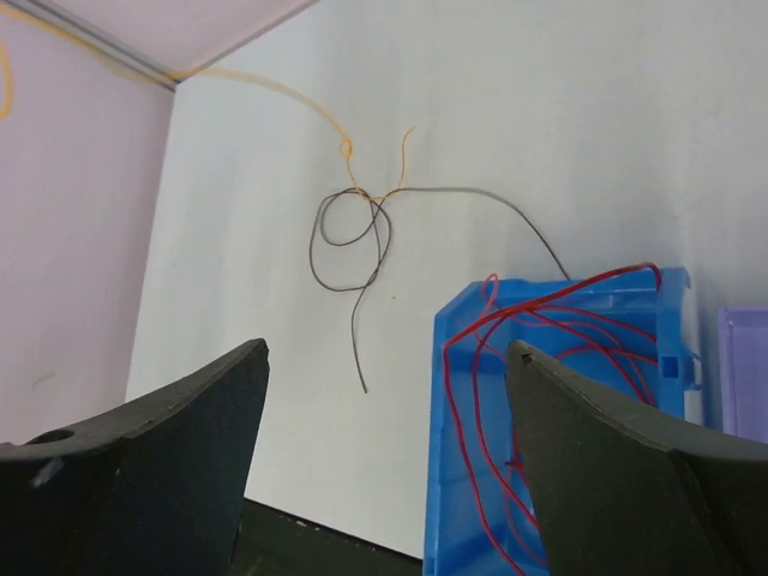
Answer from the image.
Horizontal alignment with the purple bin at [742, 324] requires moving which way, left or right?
right
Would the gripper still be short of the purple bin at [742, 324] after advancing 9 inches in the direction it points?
no
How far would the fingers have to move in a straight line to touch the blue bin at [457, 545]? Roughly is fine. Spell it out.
nine inches
